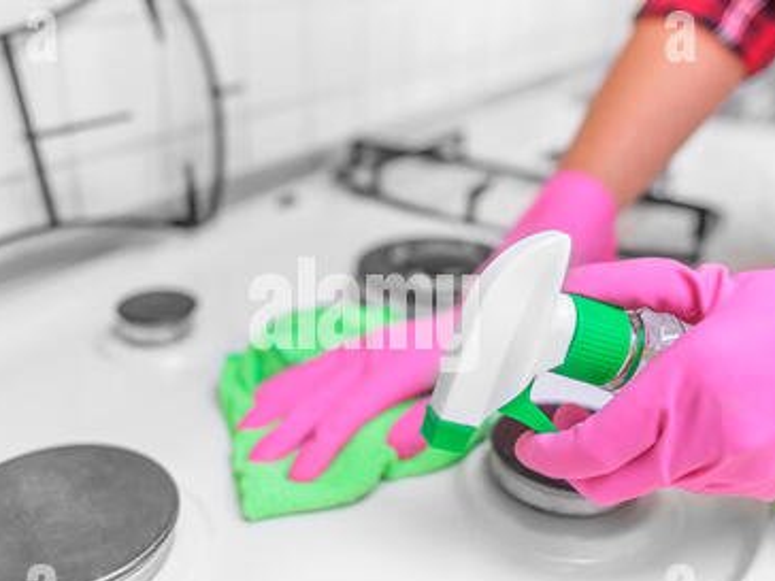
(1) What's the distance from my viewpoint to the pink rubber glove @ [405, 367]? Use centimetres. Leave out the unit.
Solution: 55.0
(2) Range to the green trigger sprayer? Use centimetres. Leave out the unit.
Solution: 42.8
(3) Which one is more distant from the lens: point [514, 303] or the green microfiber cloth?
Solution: green microfiber cloth
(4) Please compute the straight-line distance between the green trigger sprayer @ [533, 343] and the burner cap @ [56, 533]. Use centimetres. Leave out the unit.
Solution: 20.2
